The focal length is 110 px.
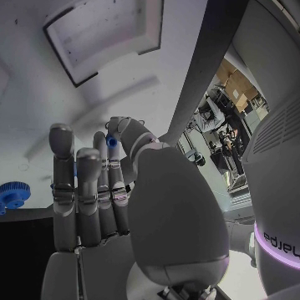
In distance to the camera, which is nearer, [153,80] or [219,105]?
[153,80]

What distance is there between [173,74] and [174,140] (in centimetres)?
28.9

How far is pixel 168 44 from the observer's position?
0.099m

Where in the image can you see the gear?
[12,195]

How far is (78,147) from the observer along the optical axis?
0.133 meters

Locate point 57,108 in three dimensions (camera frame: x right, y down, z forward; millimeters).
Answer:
(-85, -35, 82)

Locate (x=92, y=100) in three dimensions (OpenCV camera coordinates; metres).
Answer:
(-0.057, -0.043, 0.104)

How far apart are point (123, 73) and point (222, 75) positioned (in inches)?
89.14

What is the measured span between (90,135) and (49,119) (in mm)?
56

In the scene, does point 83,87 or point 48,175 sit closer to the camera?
point 83,87

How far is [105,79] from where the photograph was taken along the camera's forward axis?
0.309 feet

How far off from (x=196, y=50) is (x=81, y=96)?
5.65 inches

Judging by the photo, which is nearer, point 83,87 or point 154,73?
point 83,87

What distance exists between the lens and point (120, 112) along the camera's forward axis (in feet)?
0.436

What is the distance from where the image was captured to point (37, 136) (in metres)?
0.082

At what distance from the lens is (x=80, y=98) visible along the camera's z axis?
92 mm

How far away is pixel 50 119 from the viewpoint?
0.083 metres

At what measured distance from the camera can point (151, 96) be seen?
144 millimetres
